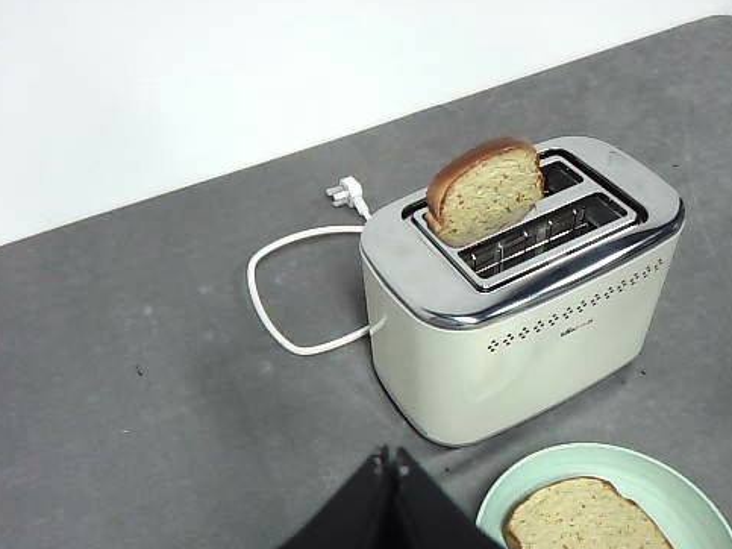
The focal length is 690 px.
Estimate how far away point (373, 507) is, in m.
0.104
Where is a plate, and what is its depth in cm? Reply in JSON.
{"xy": [703, 542], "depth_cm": 52.8}
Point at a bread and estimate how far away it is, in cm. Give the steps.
Position in the image: (488, 187)
Opposite edges: (427, 215), (538, 165)
Span in the image = sqrt((538 - 427)^2 + (215 - 165)^2) = 122 px
Real span ≈ 9.9 cm
Depth = focal length * real span / span in the image = 690 * 9.9 / 122 = 56.0 cm
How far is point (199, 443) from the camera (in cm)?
63.5
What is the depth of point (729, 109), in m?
0.922
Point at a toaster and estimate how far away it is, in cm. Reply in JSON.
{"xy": [491, 329], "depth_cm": 48.5}
